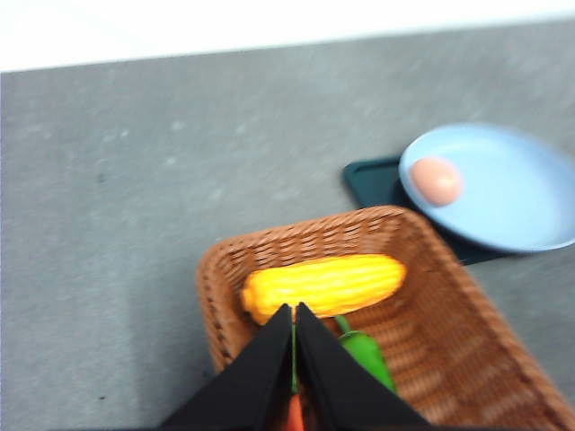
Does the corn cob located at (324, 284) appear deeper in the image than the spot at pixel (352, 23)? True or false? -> False.
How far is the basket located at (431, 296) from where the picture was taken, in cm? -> 33.4 centimeters.
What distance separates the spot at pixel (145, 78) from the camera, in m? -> 0.633 meters.
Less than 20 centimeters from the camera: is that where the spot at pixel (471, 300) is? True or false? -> False.
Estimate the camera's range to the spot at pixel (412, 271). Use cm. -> 35.2 centimeters.
